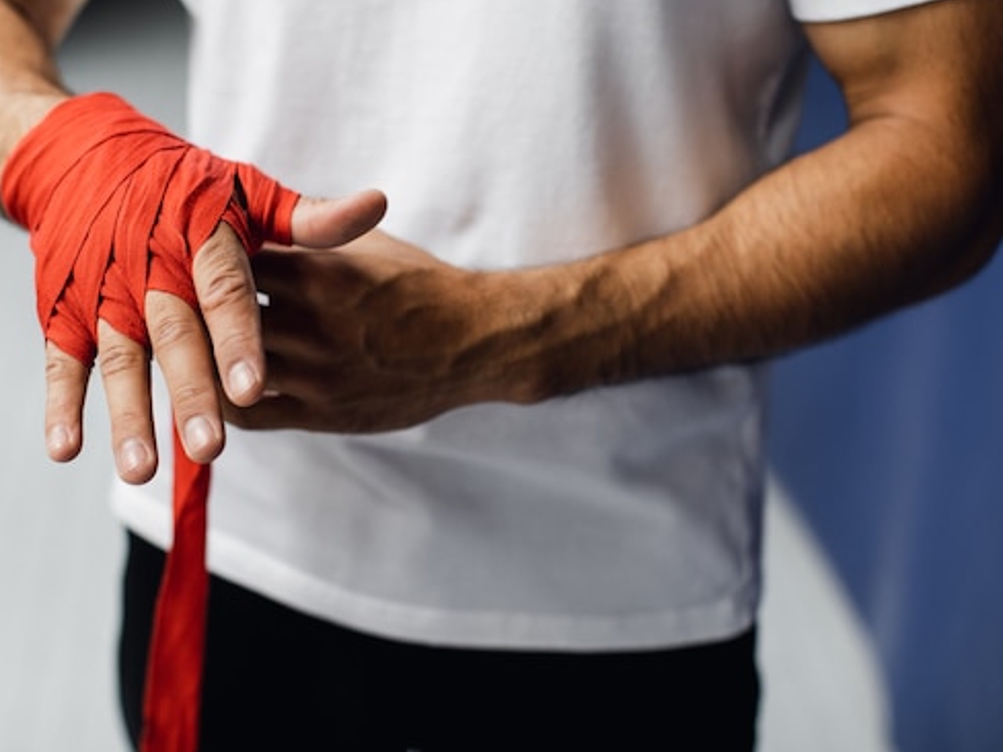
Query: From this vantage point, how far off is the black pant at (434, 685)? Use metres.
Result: 1.173 m.
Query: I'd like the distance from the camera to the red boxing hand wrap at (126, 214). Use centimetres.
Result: 94.5 cm.
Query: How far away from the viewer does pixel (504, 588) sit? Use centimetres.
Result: 114.2 cm.
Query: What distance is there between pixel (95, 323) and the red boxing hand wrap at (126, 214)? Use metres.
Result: 0.052 m.
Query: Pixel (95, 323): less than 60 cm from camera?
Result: No.
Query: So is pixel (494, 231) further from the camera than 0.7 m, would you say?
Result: Yes.
